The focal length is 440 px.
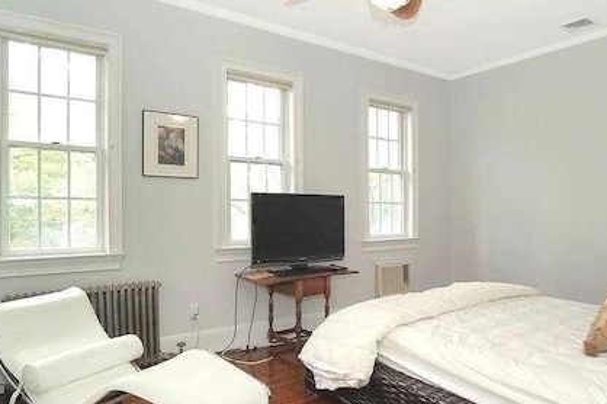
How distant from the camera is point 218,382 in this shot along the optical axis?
7.16 feet

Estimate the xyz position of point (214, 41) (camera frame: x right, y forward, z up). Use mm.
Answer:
(-728, 3864, 1353)

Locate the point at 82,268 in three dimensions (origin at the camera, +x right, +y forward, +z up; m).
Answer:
(-1.54, 3.36, -0.47)

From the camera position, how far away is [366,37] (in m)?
4.25

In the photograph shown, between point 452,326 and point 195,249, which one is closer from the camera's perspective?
point 452,326

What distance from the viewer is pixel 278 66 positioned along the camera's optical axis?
4.15 metres

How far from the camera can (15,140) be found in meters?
3.27

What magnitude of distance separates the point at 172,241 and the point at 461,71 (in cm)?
377

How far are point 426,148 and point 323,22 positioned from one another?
1.98 meters

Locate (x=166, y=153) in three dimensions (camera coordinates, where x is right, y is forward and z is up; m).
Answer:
(-1.05, 3.65, 0.38)

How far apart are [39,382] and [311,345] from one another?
1.36m

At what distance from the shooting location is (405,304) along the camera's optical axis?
2723 millimetres

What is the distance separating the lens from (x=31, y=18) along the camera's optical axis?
3230 mm

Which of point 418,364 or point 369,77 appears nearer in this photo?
point 418,364

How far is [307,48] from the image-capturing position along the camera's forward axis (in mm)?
4308

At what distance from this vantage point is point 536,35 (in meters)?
3.95

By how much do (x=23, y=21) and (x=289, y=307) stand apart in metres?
2.96

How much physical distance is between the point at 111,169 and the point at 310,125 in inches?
69.8

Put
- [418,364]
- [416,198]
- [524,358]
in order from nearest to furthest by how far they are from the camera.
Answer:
[524,358] → [418,364] → [416,198]

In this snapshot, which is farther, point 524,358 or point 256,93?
point 256,93

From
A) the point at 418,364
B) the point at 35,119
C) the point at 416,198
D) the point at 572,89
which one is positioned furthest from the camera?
the point at 416,198

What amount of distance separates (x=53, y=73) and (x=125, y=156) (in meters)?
0.73

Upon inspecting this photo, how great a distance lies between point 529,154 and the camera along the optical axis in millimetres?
4410
